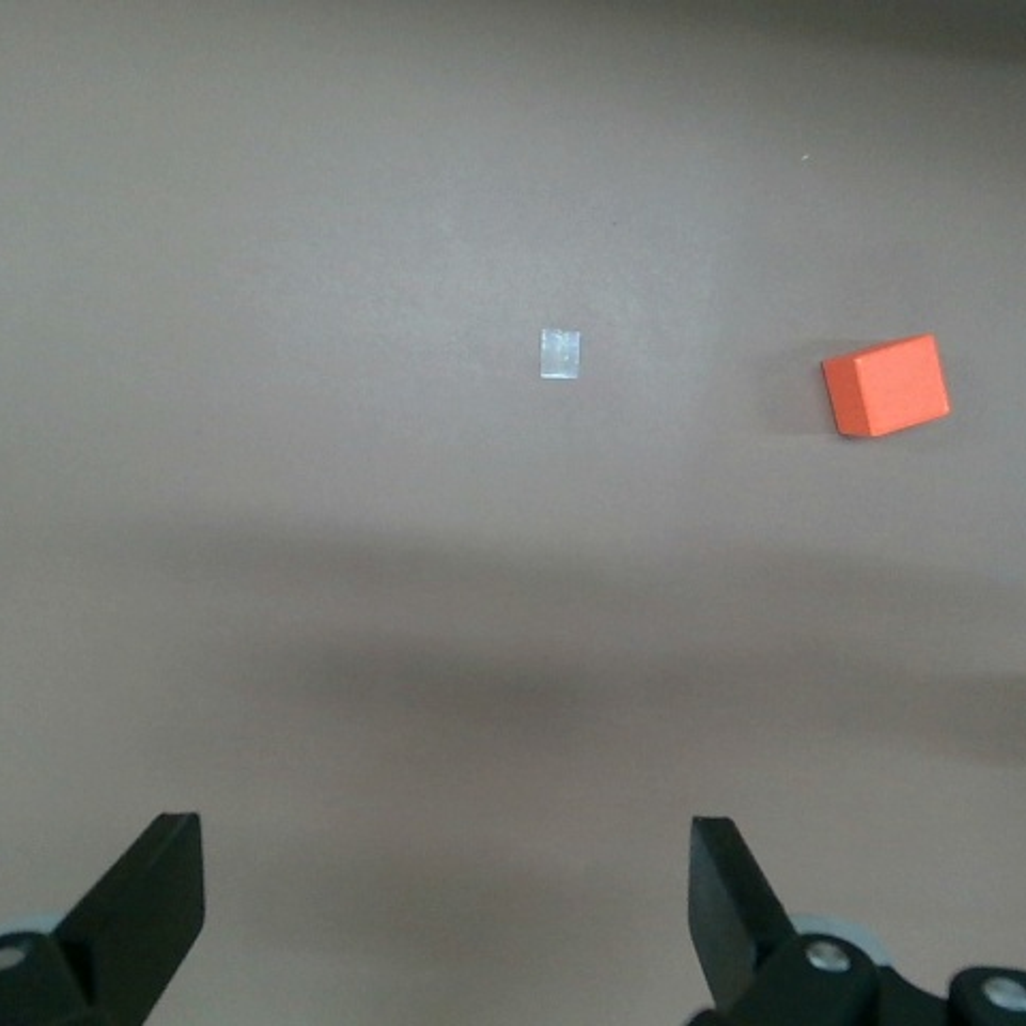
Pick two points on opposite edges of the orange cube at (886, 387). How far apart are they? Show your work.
Actual size ≈ 5.1 cm
Edges: (876, 345), (897, 428)
Size in the image = √((897 − 876)² + (428 − 345)²) = 86 px
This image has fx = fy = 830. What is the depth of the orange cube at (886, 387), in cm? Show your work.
Distance = focal length × actual size / size in the image = 830 × 5.1 / 86 = 49.2 cm
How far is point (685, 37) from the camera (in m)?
0.50
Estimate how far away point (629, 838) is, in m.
0.57
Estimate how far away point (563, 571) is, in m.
0.55
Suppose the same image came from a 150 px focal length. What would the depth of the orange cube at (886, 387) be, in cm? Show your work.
Distance = focal length × actual size / size in the image = 150 × 5.1 / 86 = 8.9 cm
